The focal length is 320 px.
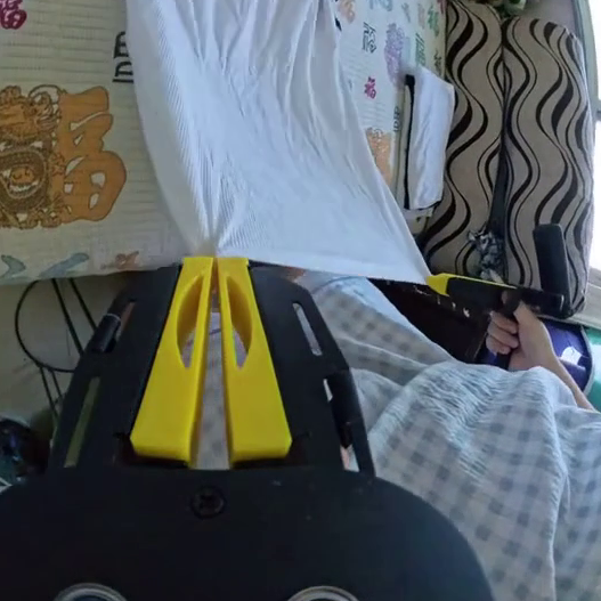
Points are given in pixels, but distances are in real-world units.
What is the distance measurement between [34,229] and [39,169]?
6.0cm

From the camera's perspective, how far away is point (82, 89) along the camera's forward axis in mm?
206

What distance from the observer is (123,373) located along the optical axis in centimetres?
7.1

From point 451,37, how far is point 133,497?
117.2 cm

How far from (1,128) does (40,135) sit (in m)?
0.038

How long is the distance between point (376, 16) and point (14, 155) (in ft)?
2.143

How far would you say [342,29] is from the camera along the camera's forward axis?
407 millimetres

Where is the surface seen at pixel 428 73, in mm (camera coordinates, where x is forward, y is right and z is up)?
(587, 320, 482)

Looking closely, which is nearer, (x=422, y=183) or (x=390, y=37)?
(x=390, y=37)

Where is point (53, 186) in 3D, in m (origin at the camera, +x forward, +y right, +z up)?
(0.223, -0.228, 0.102)

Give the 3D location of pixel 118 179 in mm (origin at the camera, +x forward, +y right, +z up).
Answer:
(269, -181, 120)

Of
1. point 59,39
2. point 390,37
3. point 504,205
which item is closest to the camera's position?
point 59,39

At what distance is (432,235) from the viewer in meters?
0.958

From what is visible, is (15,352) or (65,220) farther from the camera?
(15,352)

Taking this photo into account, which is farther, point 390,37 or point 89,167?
point 390,37

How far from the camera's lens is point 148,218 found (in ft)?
1.024

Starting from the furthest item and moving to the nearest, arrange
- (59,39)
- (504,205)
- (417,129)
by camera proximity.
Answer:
1. (504,205)
2. (417,129)
3. (59,39)

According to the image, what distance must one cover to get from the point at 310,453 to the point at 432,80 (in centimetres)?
81.9

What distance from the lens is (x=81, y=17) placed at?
16.7 centimetres

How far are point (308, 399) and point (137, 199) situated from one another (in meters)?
0.305

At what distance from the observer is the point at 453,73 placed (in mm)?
768

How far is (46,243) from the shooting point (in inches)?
9.48

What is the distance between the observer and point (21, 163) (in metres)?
0.191
